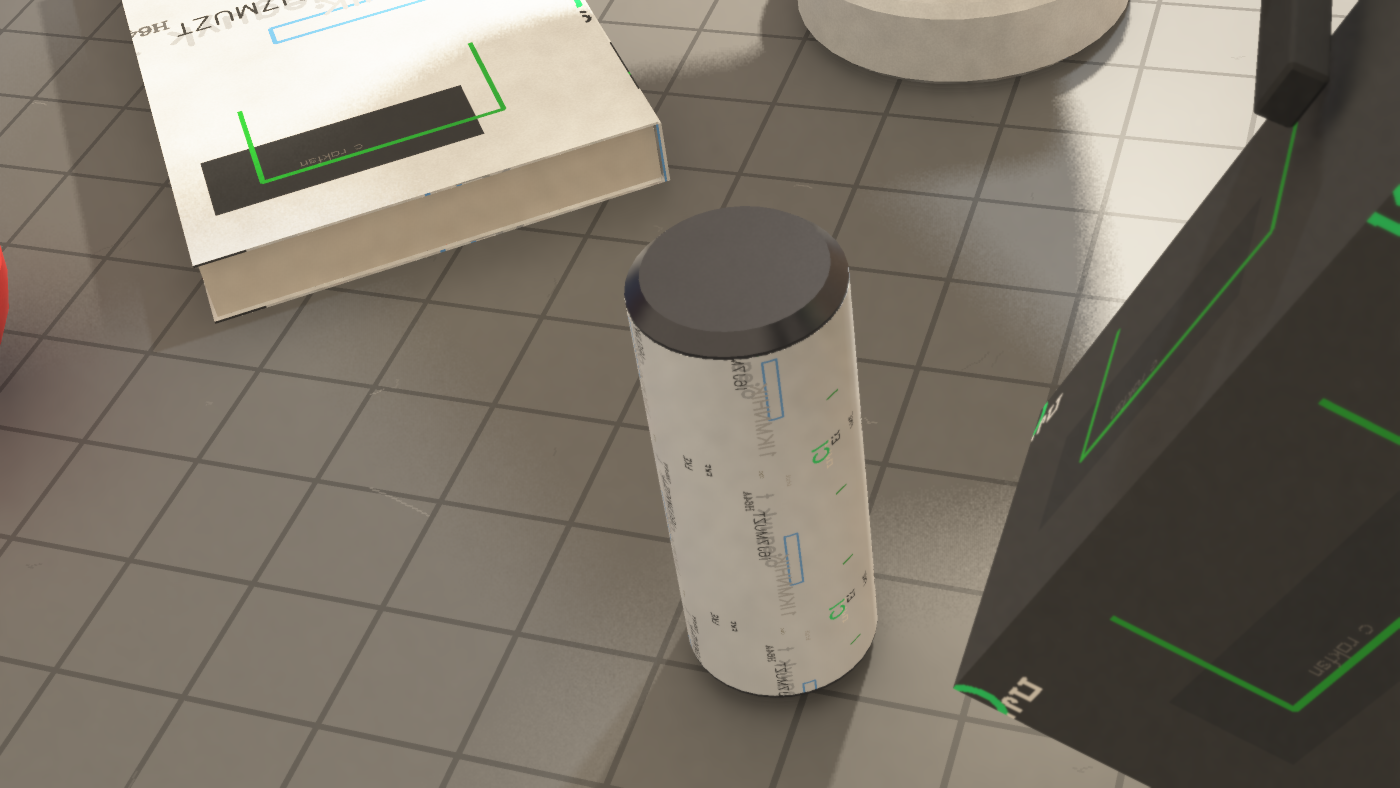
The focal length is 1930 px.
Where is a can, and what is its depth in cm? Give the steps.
Pixel: (758, 444)
Endpoints: (655, 460), (862, 443)
Apparent size = √((862 - 655)² + (460 - 443)²) = 208 px
Actual size ≈ 5.1 cm
Distance from the camera = focal length · actual size / apparent size = 1930 · 5.1 / 208 = 47.3 cm
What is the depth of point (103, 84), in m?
0.79
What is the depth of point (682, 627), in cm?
54.7
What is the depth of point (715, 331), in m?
0.43
